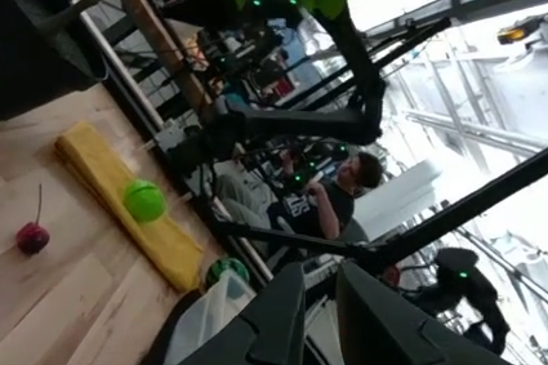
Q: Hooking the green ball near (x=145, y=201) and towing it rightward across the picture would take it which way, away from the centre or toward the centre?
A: toward the centre
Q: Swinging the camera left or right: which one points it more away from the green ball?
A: right
